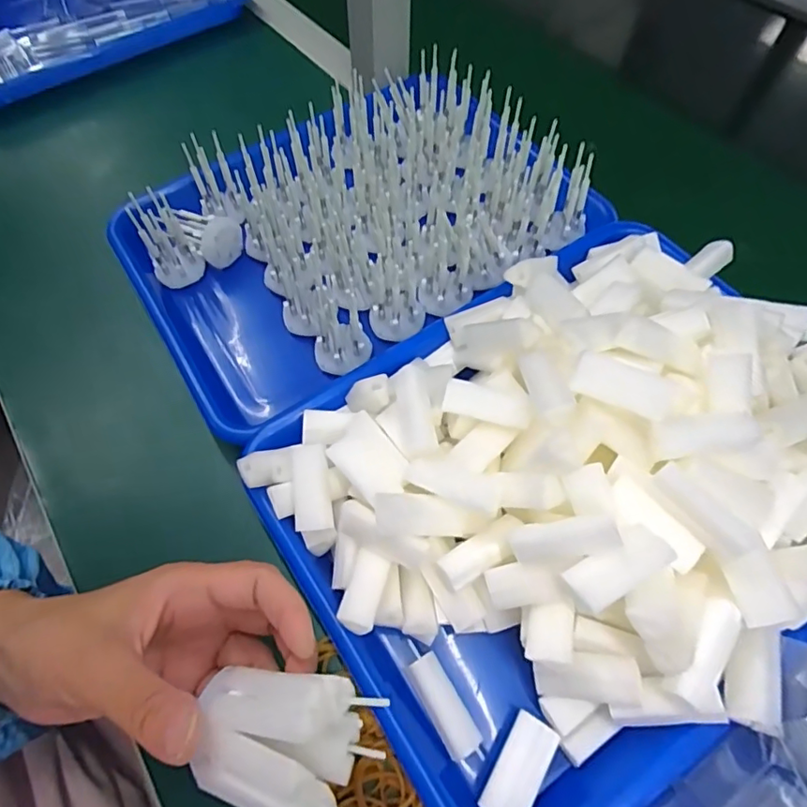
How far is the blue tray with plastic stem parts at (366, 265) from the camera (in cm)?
41.5
